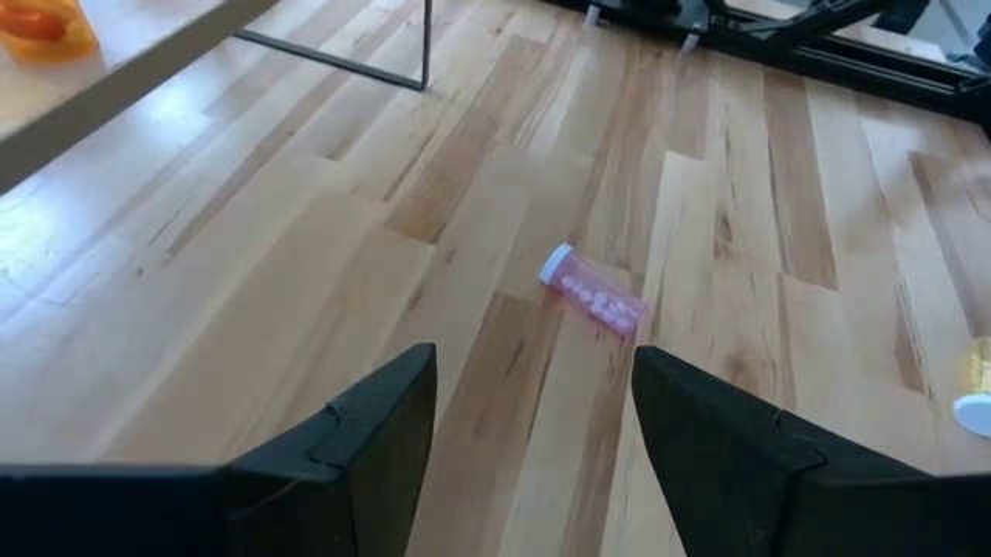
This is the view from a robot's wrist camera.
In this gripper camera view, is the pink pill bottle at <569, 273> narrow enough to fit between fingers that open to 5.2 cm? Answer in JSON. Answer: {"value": true}
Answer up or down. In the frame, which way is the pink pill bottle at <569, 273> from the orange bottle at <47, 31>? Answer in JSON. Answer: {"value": "down"}
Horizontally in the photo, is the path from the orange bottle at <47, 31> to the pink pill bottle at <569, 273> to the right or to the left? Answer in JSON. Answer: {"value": "right"}
